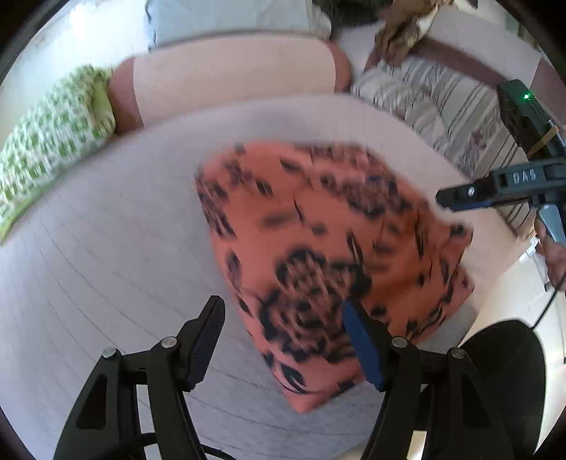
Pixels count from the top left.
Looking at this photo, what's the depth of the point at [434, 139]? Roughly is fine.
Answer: 44 cm
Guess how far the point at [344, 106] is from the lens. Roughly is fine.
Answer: 54 cm
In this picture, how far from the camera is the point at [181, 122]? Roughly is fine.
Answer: 43 cm
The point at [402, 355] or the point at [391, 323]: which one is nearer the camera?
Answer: The point at [402, 355]
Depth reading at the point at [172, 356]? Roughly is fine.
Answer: 6 cm
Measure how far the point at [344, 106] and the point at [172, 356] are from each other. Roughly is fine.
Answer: 68 cm
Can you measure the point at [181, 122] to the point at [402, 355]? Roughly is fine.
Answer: 57 cm
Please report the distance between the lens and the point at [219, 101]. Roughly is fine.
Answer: 50 cm
